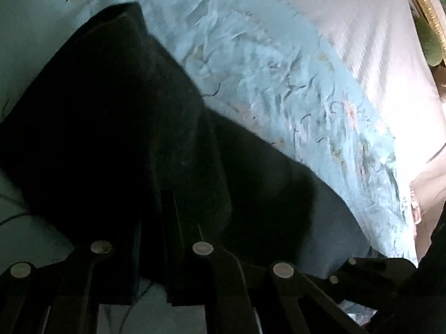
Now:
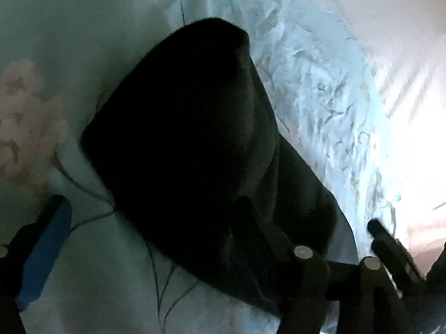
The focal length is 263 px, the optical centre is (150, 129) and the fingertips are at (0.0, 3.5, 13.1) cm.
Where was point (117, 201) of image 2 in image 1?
[27, 201]
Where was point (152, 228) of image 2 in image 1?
[67, 225]
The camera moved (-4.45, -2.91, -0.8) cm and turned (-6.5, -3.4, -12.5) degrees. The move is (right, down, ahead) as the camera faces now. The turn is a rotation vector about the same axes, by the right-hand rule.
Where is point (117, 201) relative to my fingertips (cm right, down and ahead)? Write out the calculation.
Match in image 1: (27, 201)
Lens distortion: too large to triangulate
Depth by eye: about 14.3 cm
Right of the camera = (x - centre x) * depth / focal length = (117 - 150) * 14.3 / 263 = -1.8 cm
Down from the camera = (y - centre y) * depth / focal length = (201 - 129) * 14.3 / 263 = 3.9 cm
From the fingertips = (right, down, depth) - fingertips = (-1.8, 3.9, 14.3) - (0.0, 3.5, 13.1) = (-1.8, 0.4, 1.2) cm
If I closed now, would that point be between the fingertips? maybe
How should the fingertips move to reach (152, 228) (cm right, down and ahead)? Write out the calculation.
Match in image 1: (67, 225)
Lens distortion: too large to triangulate
Depth by eye: about 14.1 cm
Right of the camera: about 0.1 cm
Down from the camera: about 5.6 cm
From the fingertips = (right, down, depth) - fingertips = (0.1, 5.6, 14.1) - (0.0, 3.5, 13.1) = (0.1, 2.1, 1.0) cm
If I closed now, would that point be between the fingertips? no
